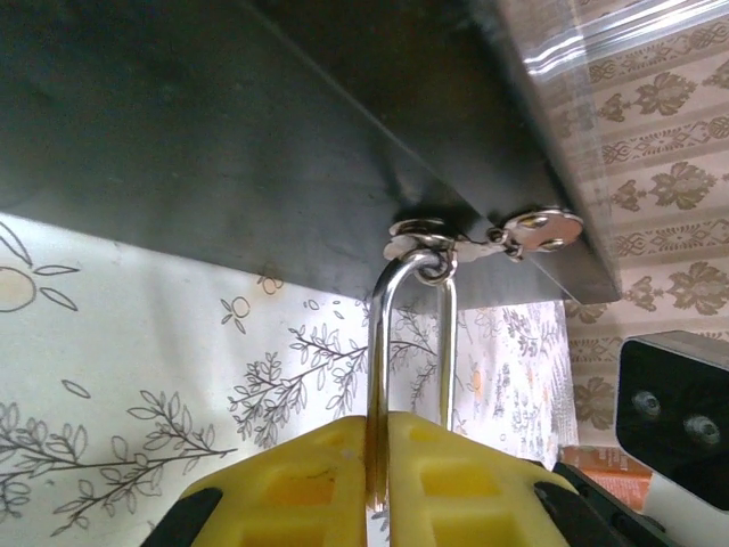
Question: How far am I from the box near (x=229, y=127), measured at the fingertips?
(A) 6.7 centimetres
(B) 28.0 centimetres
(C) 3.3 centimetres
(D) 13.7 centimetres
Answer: A

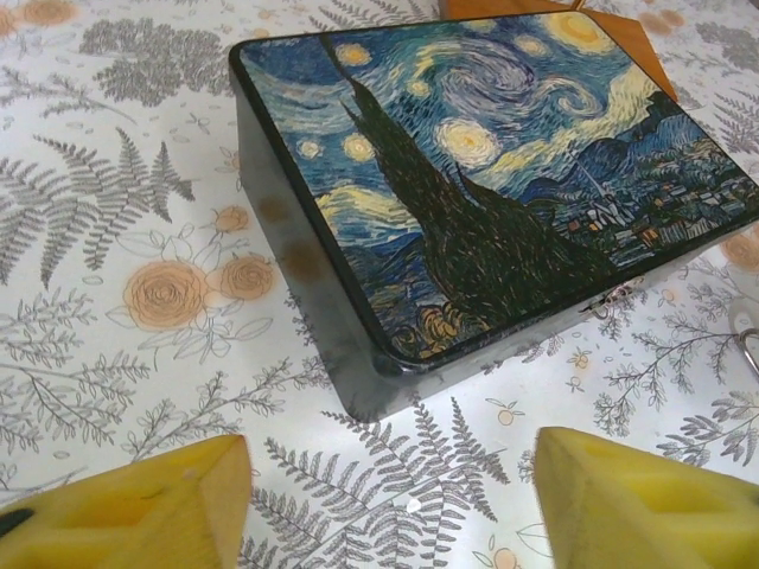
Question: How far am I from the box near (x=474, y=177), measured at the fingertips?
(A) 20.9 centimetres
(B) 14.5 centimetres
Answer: B

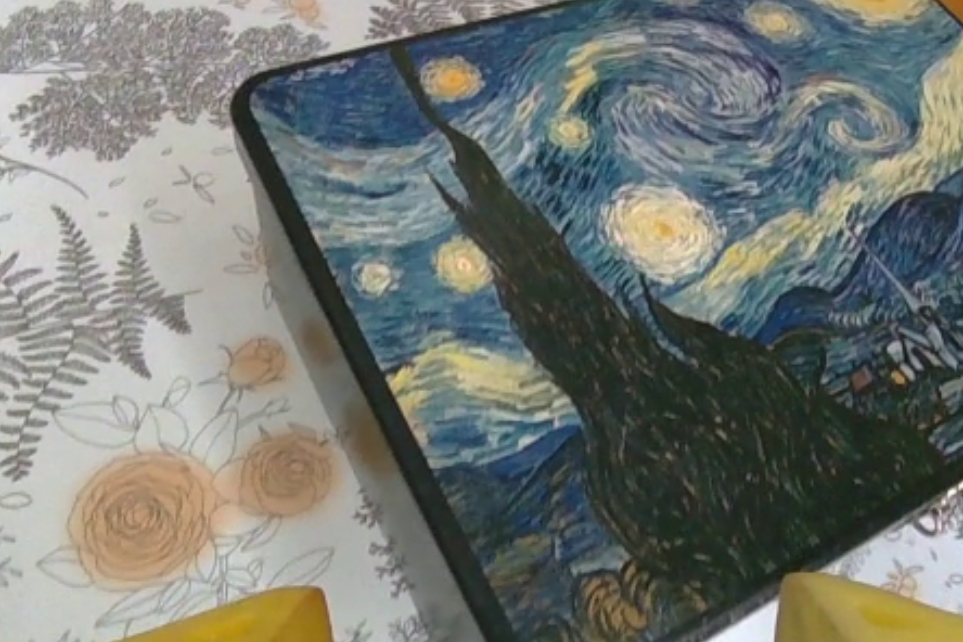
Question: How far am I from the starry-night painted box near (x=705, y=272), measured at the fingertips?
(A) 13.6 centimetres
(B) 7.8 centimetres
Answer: A

